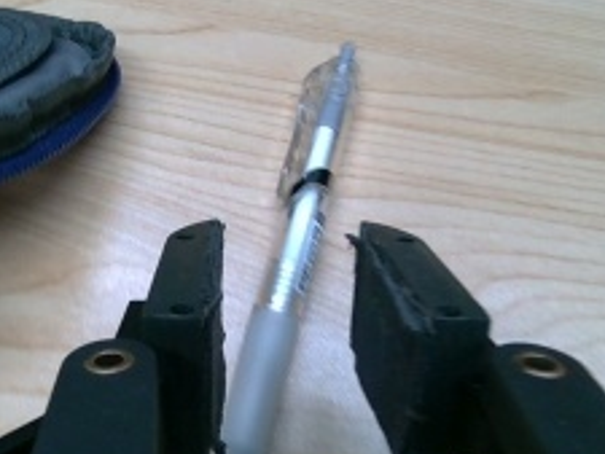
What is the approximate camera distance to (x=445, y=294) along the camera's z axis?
0.263ft

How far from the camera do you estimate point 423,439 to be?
0.078 meters

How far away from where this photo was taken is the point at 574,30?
0.203 m

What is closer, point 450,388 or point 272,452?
point 450,388

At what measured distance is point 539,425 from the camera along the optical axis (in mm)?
62

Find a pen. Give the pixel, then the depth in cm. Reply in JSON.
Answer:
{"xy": [297, 245], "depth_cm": 14.2}

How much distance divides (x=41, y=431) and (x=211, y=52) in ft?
0.513

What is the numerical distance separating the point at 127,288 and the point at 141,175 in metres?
0.036

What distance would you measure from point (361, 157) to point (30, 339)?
101 mm

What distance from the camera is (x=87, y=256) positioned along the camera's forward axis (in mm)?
148

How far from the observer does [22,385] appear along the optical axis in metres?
0.128

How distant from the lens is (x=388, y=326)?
8.4 cm

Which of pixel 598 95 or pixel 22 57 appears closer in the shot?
pixel 22 57

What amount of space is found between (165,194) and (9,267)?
0.045 metres

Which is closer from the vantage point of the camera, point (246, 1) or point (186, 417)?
point (186, 417)

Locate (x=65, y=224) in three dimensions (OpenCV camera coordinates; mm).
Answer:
(-64, -1, 153)

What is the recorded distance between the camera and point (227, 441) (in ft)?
0.379

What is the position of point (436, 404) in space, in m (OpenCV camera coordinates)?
(0.017, 0.023, 0.077)
